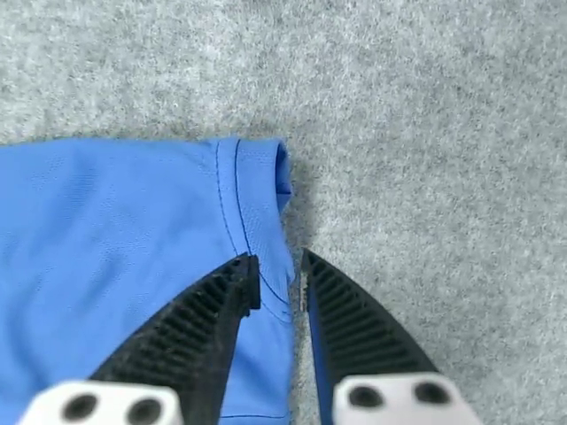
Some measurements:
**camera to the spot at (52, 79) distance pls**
~185 mm

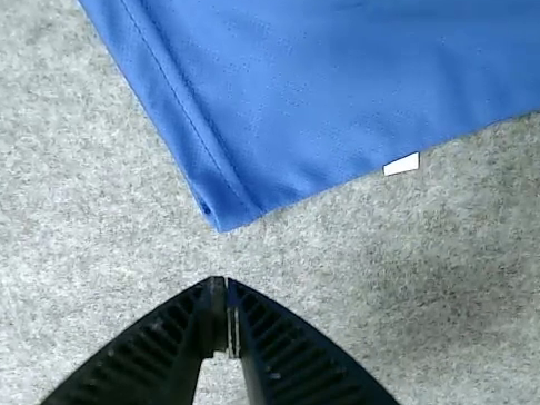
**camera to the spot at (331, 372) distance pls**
~93 mm

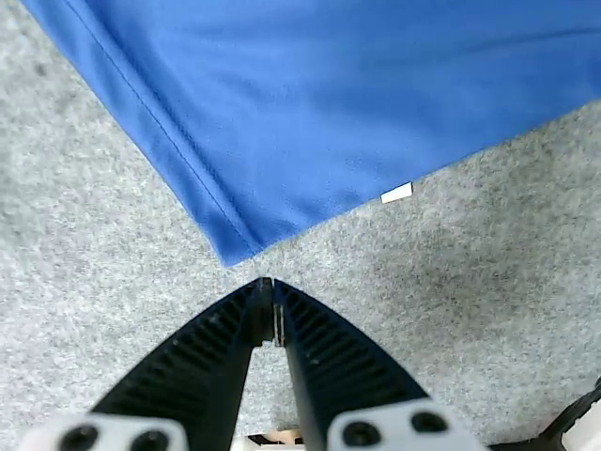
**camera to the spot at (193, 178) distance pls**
~190 mm

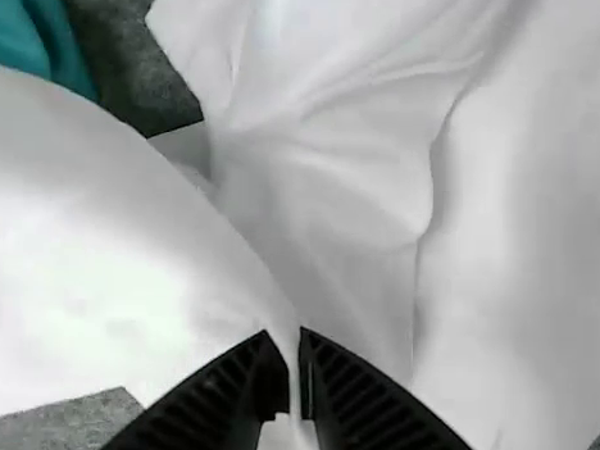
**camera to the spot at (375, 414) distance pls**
~101 mm

